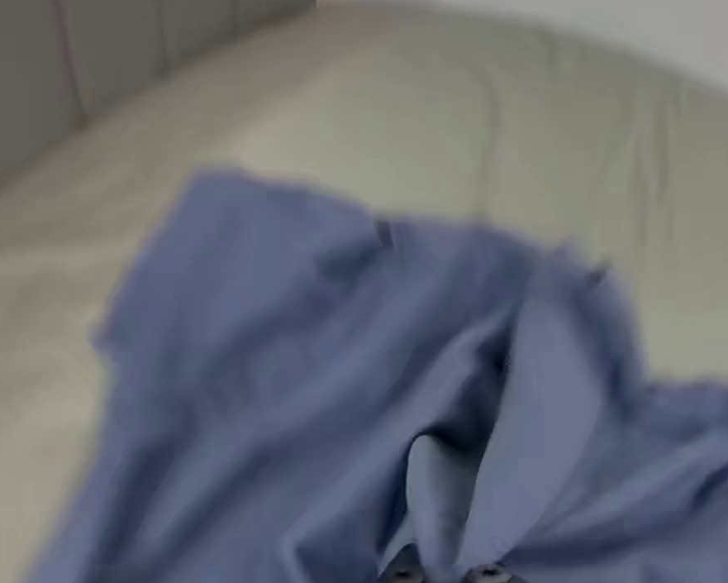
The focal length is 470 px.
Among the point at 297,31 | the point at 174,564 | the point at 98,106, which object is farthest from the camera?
the point at 297,31

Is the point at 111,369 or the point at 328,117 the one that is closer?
the point at 111,369

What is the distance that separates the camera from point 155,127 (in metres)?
0.408

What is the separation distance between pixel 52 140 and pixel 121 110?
81mm

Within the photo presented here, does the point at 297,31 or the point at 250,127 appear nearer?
the point at 250,127

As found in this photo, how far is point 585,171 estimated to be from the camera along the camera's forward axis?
1.188ft

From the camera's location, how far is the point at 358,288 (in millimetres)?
231

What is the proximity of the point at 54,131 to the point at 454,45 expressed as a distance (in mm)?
514

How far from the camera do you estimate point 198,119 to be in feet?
1.358

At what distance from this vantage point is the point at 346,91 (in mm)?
456

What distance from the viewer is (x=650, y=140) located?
43.2 centimetres

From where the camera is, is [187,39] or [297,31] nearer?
[187,39]

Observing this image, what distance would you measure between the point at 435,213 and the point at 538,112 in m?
0.232

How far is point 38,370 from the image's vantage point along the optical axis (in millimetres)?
213

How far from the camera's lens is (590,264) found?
0.902 ft

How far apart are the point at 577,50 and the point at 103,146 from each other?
2.332 ft

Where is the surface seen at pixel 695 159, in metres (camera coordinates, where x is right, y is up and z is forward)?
(0.354, 0.159, 0.418)

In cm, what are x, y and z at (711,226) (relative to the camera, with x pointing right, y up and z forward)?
(29.1, 6.6, 32.4)

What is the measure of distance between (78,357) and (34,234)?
0.485ft

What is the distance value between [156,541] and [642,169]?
45.6cm

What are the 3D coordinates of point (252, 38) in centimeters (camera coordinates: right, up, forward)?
(-17.1, 36.9, 62.3)

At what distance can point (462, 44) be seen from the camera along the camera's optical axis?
0.617 m

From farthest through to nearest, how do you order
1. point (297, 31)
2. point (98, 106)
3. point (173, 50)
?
point (297, 31), point (173, 50), point (98, 106)
